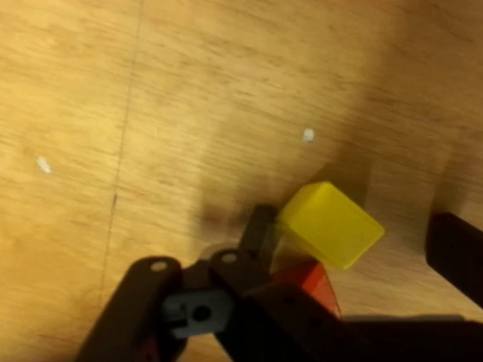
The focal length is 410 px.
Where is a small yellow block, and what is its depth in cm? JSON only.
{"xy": [327, 225], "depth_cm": 13.5}
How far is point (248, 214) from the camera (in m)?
0.16
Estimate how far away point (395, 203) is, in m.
0.15
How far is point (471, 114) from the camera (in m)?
0.14
